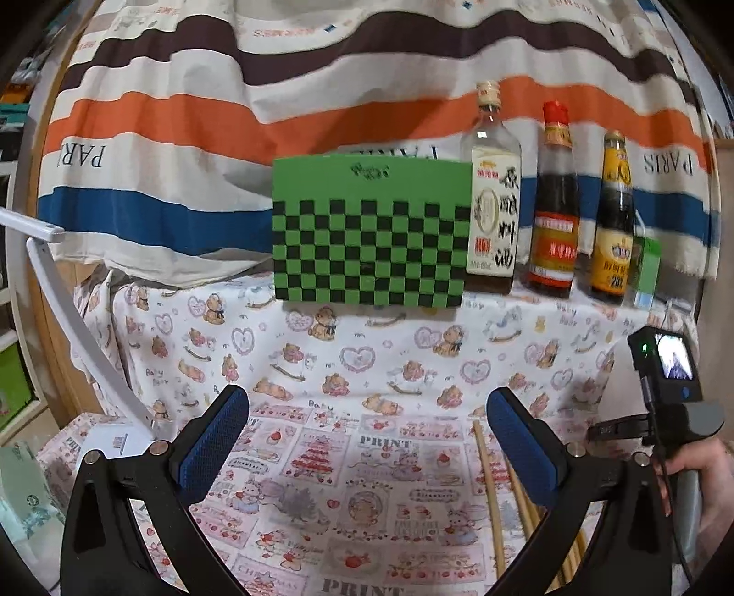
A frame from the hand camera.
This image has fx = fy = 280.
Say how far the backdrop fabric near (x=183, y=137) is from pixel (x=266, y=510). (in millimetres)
382 mm

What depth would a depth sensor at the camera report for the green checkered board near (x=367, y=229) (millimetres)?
233 mm

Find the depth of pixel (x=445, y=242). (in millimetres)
232 mm

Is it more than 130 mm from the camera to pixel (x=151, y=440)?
yes

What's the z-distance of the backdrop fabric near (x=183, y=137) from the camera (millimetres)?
226 mm

